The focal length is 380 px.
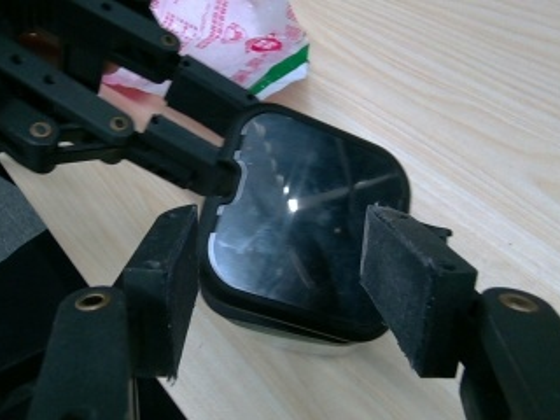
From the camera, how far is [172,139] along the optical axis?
0.126 m

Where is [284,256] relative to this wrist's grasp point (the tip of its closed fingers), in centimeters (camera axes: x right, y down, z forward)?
(0.2, 1.1, 2.9)

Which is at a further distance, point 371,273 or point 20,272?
point 20,272

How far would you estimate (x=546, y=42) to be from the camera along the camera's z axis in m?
0.287

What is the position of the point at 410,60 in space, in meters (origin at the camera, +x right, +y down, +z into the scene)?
(0.097, -0.113, 0.293)

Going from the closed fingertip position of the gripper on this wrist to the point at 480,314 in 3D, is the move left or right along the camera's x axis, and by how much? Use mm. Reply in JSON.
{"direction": "right", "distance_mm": 36}

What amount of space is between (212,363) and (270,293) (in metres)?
0.106

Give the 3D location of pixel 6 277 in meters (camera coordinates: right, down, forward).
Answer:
(-0.266, 0.066, 0.347)

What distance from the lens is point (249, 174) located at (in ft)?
0.479

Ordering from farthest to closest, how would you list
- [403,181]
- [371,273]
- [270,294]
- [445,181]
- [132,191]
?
[132,191] > [445,181] > [403,181] > [270,294] > [371,273]

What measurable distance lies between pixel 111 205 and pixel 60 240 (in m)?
0.043

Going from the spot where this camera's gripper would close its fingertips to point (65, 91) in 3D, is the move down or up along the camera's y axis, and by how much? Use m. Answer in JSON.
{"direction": "up", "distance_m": 0.043}

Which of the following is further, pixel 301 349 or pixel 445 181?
pixel 445 181

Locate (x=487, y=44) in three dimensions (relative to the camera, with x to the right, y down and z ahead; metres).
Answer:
(0.153, -0.122, 0.292)

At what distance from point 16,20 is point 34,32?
0.46 inches

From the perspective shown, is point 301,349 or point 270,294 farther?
point 301,349

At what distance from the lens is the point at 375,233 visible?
9.7 cm

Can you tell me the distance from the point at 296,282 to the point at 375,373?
4.00 inches

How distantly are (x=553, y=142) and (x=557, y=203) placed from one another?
44 mm

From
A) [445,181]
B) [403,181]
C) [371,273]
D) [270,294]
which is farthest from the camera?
[445,181]

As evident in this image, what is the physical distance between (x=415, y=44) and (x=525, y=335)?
0.286m

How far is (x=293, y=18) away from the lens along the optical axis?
0.249 metres

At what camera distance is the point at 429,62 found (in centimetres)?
29.1

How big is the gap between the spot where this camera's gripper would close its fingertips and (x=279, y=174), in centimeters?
4.2

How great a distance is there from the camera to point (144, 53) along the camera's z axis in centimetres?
14.4

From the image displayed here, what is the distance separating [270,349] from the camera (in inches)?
8.53

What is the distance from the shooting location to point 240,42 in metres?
0.265
